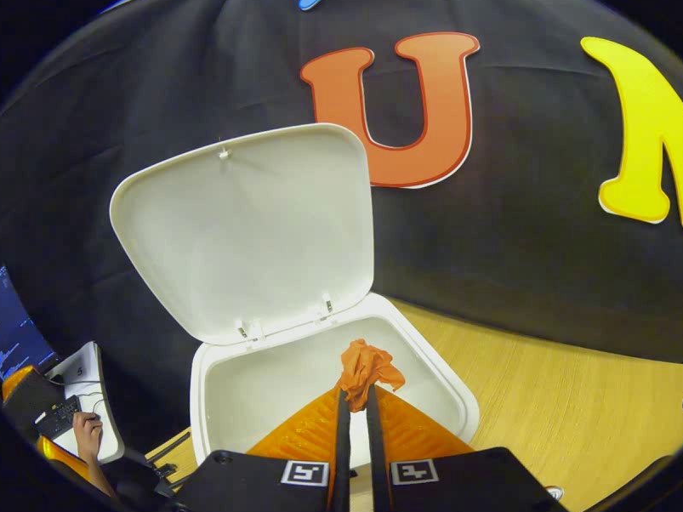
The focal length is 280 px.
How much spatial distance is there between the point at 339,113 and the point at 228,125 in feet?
1.552

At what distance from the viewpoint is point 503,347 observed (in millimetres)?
481

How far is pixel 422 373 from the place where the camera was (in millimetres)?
213

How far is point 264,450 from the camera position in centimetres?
7.0

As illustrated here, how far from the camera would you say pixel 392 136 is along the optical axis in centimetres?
44.6

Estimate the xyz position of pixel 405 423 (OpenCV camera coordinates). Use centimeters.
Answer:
(2.5, 7.7, 8.9)

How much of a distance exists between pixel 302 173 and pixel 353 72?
0.408 meters

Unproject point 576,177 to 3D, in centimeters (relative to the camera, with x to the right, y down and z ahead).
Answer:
(33.2, -13.5, 26.5)

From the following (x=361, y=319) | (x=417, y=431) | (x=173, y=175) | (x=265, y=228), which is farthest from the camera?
(x=361, y=319)

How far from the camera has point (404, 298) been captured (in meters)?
0.644

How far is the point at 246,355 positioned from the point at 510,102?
504mm

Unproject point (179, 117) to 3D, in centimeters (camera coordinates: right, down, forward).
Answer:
(-50.6, -48.6, 62.3)

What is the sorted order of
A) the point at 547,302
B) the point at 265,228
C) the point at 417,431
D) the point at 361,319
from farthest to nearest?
the point at 547,302 → the point at 361,319 → the point at 265,228 → the point at 417,431

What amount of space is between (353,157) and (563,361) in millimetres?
609

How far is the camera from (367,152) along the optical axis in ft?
1.624

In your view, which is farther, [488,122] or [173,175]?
[488,122]

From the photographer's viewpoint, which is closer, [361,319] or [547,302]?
[361,319]

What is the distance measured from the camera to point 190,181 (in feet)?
0.542

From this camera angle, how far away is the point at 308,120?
21.53 inches

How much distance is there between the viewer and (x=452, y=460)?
0.181 ft

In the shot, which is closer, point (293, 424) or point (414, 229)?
point (293, 424)

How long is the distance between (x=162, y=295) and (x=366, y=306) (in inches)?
8.08

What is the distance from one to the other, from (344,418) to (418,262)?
19.28 inches
